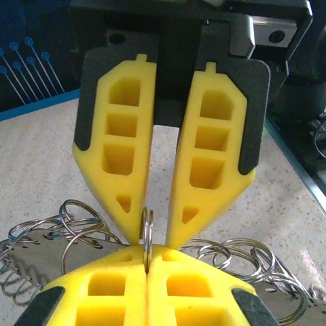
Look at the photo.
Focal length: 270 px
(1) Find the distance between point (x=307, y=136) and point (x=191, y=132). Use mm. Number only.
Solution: 305
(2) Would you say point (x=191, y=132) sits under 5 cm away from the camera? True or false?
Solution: False
